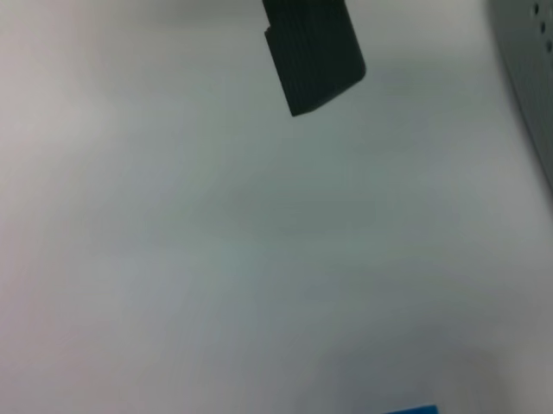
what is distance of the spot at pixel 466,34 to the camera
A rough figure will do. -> 27 centimetres.
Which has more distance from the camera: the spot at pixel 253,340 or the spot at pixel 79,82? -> The spot at pixel 79,82.
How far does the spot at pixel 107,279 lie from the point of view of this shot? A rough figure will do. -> 21 centimetres.
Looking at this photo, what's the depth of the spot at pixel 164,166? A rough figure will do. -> 23 centimetres.
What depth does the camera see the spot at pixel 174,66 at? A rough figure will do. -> 25 centimetres.
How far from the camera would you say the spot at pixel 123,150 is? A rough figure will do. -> 23 centimetres.
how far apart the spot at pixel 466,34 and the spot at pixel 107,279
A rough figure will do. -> 21 centimetres.
